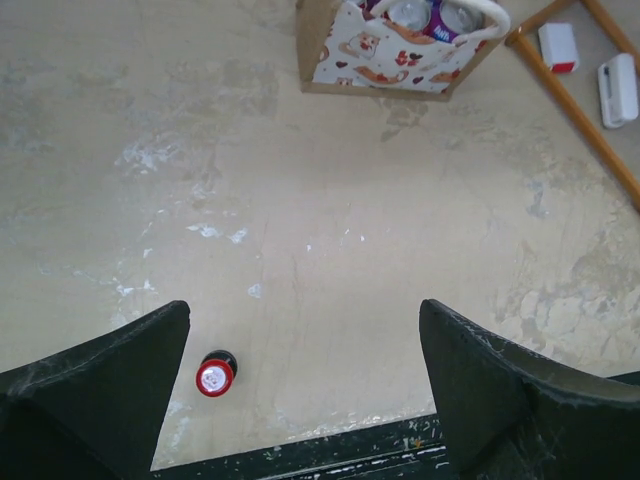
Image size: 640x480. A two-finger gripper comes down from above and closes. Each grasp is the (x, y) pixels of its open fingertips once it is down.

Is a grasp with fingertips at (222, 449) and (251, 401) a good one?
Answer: No

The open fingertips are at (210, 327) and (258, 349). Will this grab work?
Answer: No

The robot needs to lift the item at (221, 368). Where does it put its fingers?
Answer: [[192, 361], [241, 384]]

